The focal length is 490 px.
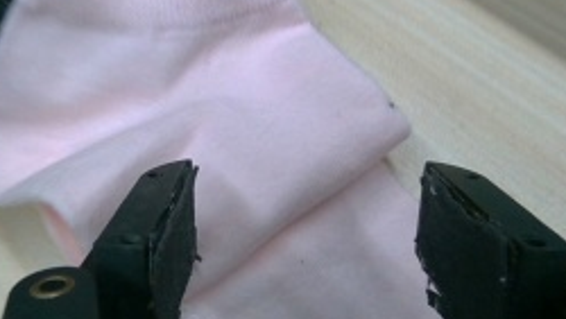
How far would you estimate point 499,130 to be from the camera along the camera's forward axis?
140mm

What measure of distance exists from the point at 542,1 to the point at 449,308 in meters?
0.12

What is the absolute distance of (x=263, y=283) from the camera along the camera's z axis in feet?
0.42

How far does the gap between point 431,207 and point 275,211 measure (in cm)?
3.3

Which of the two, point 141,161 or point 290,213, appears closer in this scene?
point 141,161

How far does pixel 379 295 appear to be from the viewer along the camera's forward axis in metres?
0.12

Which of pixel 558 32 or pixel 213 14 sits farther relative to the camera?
pixel 558 32

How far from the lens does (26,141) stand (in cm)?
11.3

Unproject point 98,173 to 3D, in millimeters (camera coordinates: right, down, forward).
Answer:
(-38, 3, 101)

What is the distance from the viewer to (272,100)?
0.11 meters

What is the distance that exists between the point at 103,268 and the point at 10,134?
2.57 inches

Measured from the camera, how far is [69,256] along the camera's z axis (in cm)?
12.5

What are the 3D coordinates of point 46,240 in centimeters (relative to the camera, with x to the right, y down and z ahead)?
(-6.7, 2.3, 13.6)

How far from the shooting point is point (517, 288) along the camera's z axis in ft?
0.22

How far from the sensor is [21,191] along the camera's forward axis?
0.10 metres

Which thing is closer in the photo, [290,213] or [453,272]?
[453,272]

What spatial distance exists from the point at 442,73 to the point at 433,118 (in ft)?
0.05

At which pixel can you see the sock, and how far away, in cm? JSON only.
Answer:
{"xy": [238, 102], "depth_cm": 11.3}
